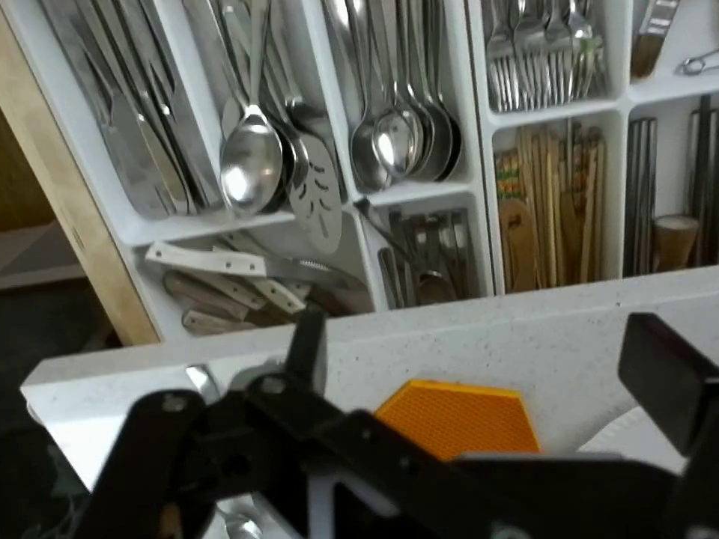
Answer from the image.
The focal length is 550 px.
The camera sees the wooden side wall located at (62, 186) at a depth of 48.6 centimetres.
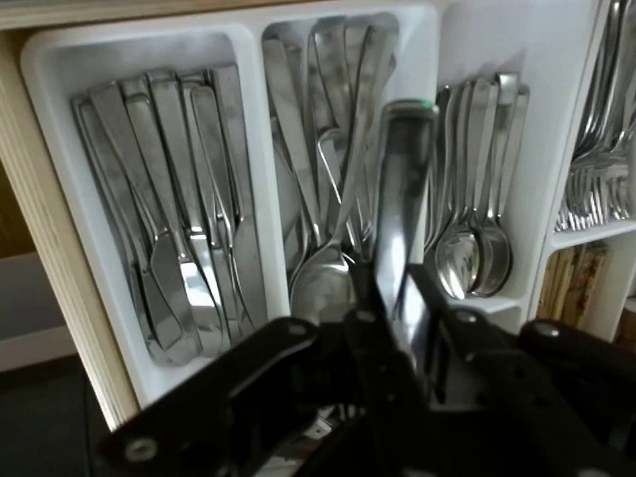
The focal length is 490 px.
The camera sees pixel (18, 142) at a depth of 21.1 centimetres.
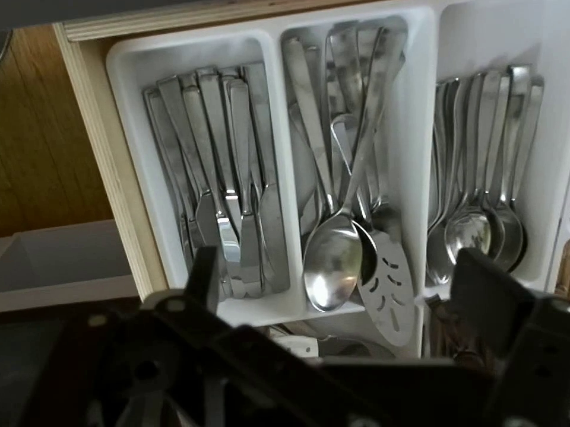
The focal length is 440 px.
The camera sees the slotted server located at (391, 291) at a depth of 43.2 centimetres.
